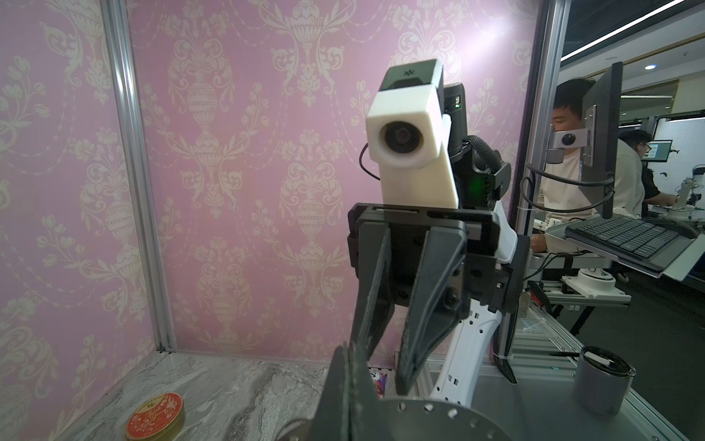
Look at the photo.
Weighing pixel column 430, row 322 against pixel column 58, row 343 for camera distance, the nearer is pixel column 430, row 322.
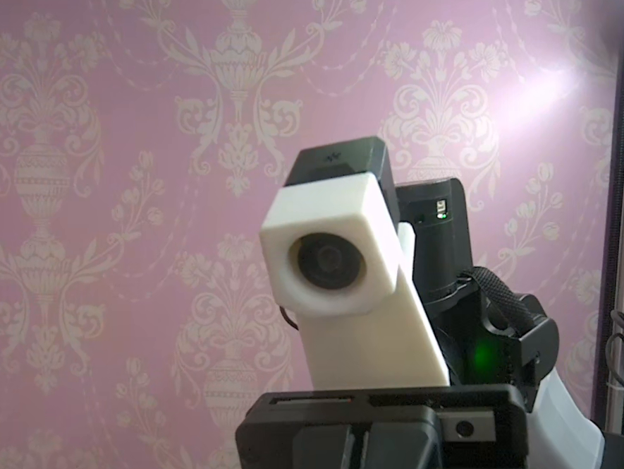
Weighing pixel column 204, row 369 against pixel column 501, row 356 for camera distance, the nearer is pixel column 501, row 356.
